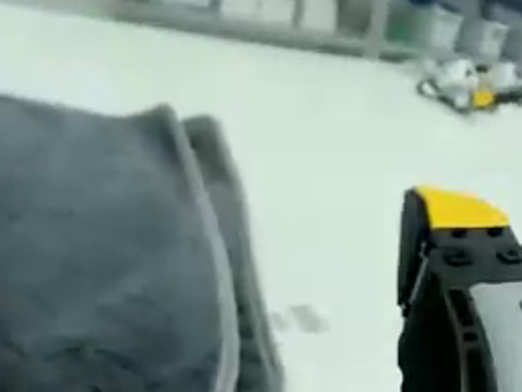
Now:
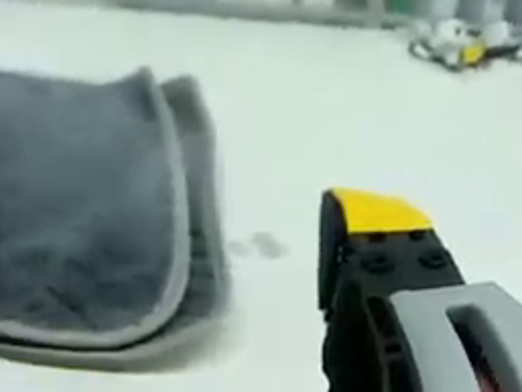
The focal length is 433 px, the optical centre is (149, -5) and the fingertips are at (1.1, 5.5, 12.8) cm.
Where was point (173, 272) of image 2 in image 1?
[222, 362]
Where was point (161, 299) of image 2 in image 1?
out of view
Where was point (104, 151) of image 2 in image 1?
[128, 203]
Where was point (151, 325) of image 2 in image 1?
out of view
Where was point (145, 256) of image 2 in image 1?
[191, 347]
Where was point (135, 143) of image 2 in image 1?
[160, 194]
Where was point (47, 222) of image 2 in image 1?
[76, 298]
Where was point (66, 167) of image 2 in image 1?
[88, 225]
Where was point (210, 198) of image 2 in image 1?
[248, 265]
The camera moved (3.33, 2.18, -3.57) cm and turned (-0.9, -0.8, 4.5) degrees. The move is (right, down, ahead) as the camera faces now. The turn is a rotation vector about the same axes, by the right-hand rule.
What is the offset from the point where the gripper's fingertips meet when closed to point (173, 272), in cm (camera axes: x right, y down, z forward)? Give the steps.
Same point in image 1: (222, 362)
Lens distortion: too large to triangulate
Depth by eye ≈ 16.5 cm
Right of the camera ≈ 1.1 cm
Down from the camera ≈ 12.4 cm
From the fingertips = (right, down, depth) - fingertips = (1.1, 12.4, 16.5) - (1.1, 5.5, 12.8) = (0.0, 6.9, 3.7) cm
Would the fingertips close on that exact spot? no
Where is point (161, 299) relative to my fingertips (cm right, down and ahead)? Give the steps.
Same point in image 1: out of view, so can't triangulate
Depth by eye ≈ 15.0 cm
Right of the camera ≈ 0.5 cm
Down from the camera ≈ 12.9 cm
From the fingertips = (right, down, depth) - fingertips = (0.5, 12.9, 15.0) - (1.1, 5.5, 12.8) = (-0.6, 7.4, 2.2) cm
Would the fingertips close on that exact spot? no
